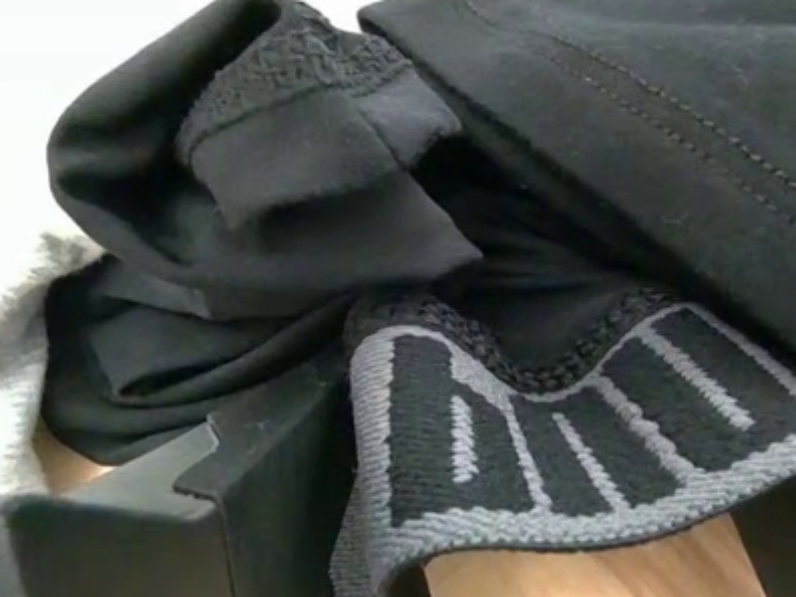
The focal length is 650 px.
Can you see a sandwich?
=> No
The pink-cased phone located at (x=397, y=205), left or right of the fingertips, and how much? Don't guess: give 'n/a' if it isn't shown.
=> n/a
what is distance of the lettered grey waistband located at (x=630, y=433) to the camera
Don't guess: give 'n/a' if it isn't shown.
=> 2.9 inches
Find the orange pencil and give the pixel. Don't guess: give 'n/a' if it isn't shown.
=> n/a
